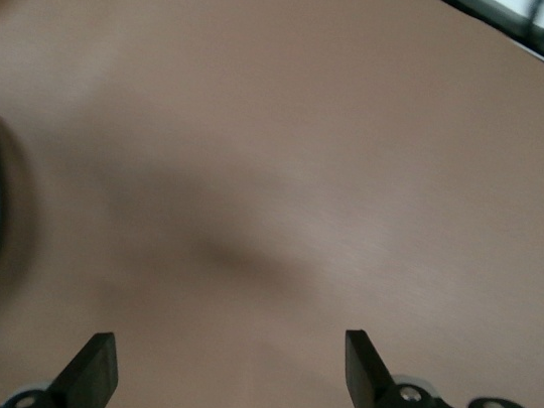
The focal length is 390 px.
The depth at the spot at pixel (157, 360) is 10.1 inches.
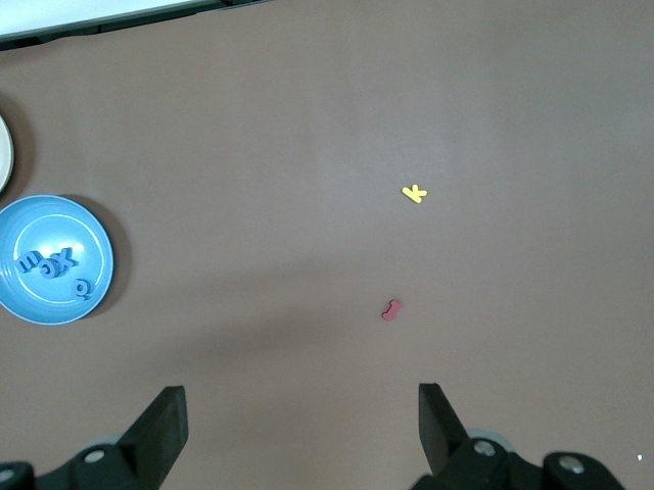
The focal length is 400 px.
The depth at the blue plate @ (93, 230) is 23.7 inches.
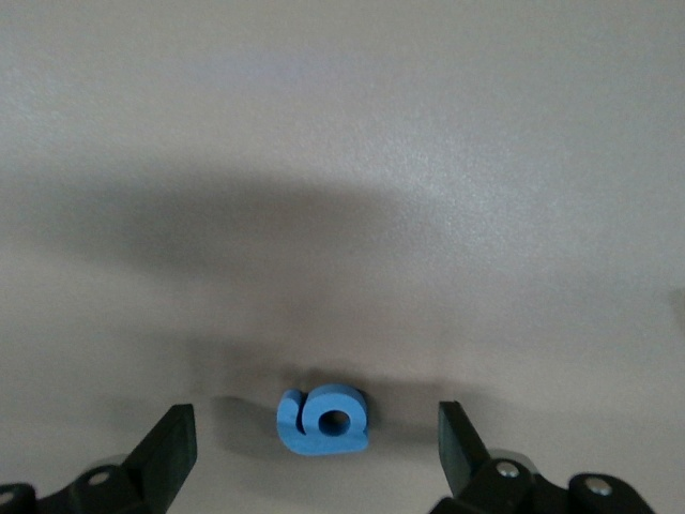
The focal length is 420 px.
The depth at the small blue letter @ (322, 420) is 6.1 inches.
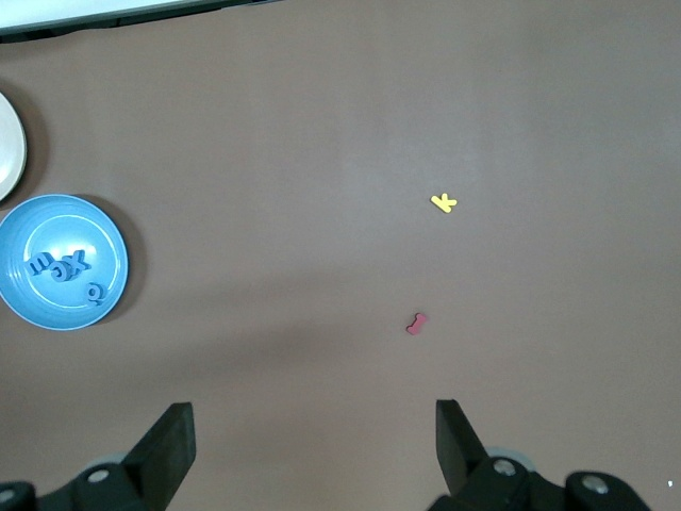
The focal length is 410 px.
The depth at the blue plate @ (106, 229) is 23.6 inches.
